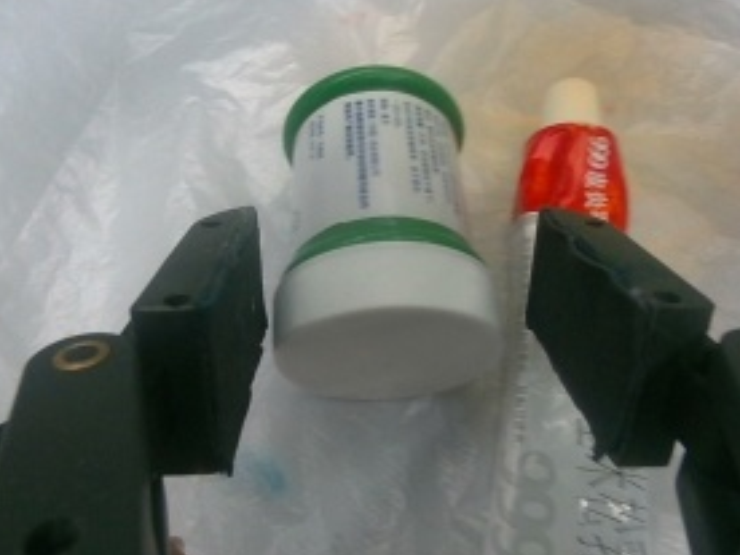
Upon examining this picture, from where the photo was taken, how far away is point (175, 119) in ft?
0.48

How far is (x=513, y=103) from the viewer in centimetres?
15.5

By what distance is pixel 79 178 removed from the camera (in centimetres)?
14.1

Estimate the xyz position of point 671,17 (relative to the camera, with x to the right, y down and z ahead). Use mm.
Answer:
(86, -74, 167)

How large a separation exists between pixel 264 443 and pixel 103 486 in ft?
0.20

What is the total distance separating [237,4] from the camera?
6.55 inches

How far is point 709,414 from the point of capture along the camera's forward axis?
69 millimetres

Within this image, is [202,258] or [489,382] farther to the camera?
[489,382]

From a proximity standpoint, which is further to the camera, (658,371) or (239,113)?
(239,113)

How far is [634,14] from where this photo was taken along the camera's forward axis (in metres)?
0.17

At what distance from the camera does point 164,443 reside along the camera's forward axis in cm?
7.7

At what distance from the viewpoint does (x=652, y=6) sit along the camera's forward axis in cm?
16.8

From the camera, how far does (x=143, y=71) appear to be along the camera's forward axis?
0.506 ft

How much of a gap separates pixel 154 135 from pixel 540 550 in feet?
0.41

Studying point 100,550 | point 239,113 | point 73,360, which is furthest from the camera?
point 239,113

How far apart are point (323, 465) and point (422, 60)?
0.365ft

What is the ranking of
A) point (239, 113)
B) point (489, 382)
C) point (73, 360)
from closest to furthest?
point (73, 360), point (489, 382), point (239, 113)

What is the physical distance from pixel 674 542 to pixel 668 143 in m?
0.10

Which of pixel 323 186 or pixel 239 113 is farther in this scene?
pixel 239 113

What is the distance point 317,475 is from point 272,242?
0.172 feet

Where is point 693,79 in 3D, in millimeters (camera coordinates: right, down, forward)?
(88, -54, 159)

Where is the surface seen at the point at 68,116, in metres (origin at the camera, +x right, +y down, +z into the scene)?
(-0.078, -0.041, 0.150)

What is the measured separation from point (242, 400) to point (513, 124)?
10.4 cm
